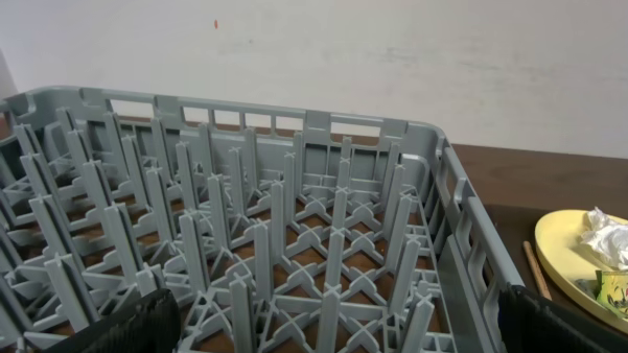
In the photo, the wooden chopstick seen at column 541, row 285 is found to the right of the gripper.
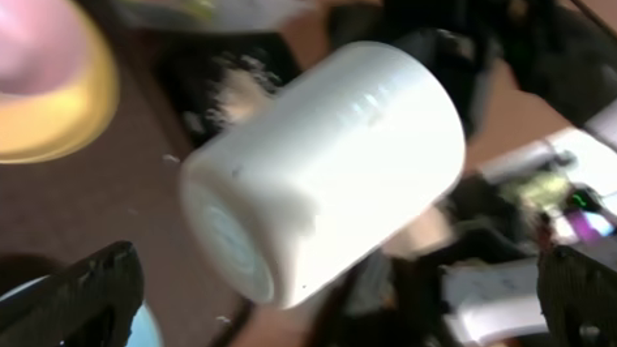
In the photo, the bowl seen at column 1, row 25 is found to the left of the gripper.
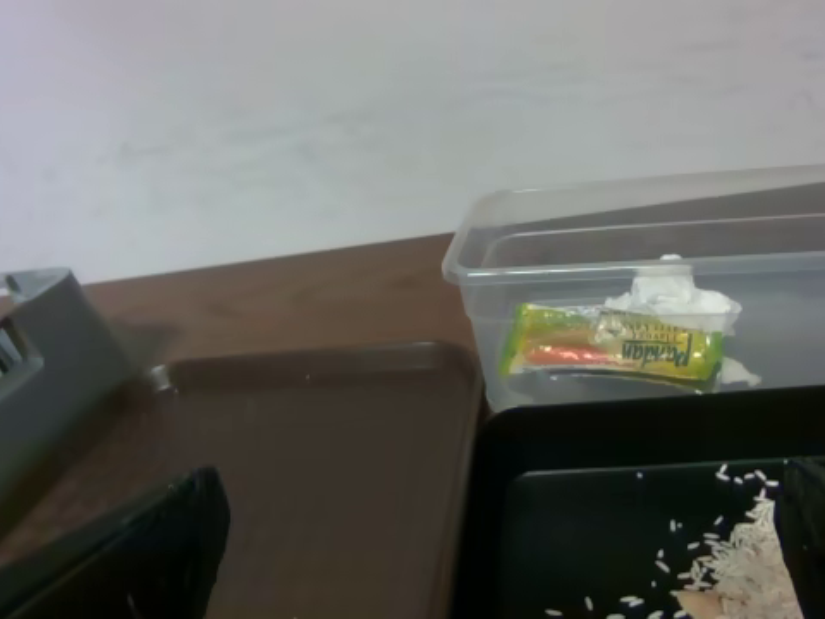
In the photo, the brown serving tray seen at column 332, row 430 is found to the left of the gripper.
